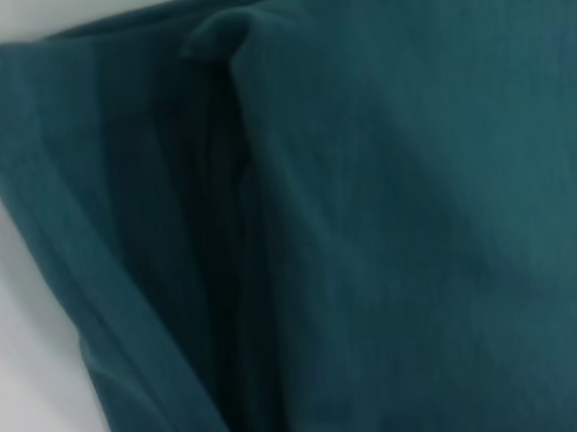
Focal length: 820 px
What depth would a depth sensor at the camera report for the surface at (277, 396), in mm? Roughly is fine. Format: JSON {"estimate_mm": 188}
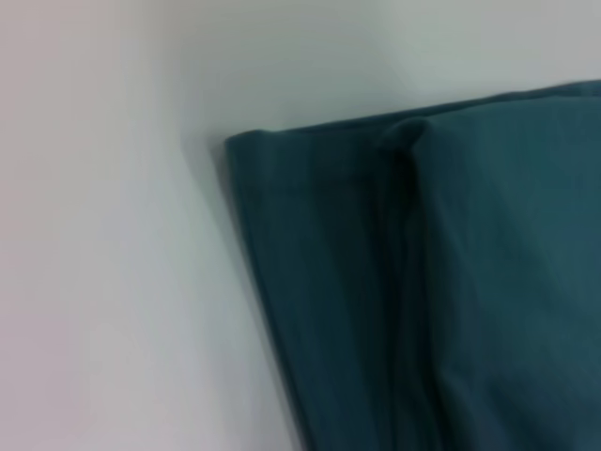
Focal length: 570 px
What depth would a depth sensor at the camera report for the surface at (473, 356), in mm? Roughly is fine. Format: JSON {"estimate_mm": 205}
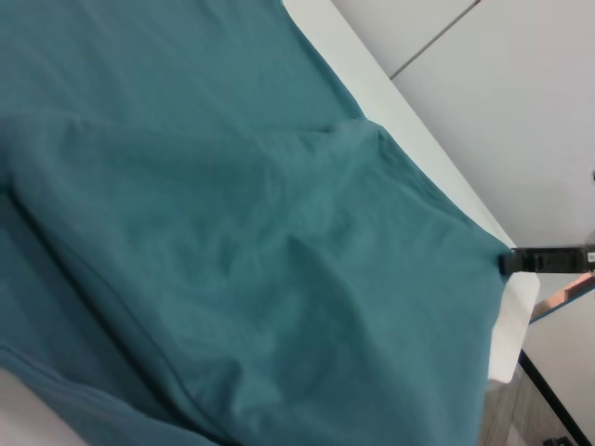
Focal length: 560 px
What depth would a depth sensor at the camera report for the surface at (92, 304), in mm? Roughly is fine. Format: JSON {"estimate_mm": 234}
